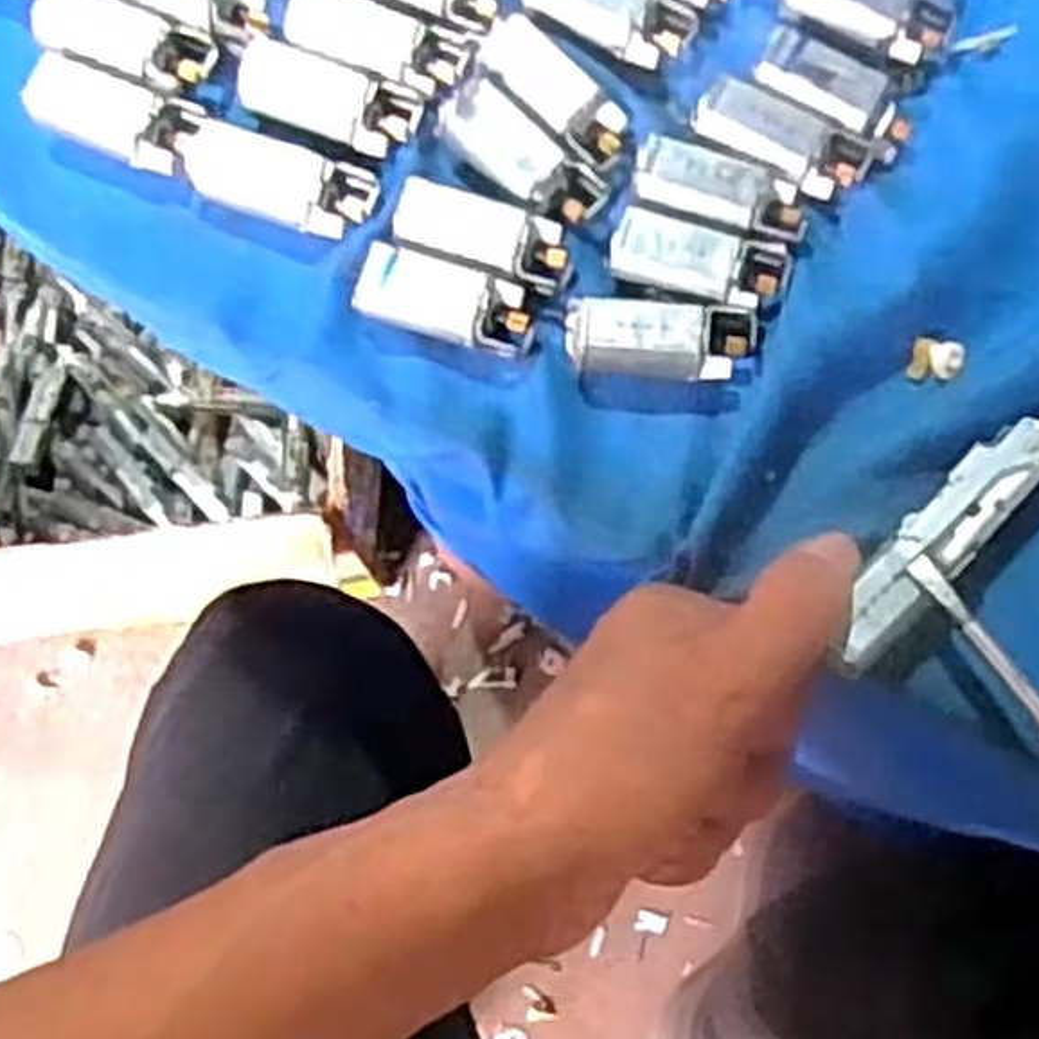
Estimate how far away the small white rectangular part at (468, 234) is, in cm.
34.7
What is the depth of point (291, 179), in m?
0.35
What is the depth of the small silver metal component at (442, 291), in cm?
34.6
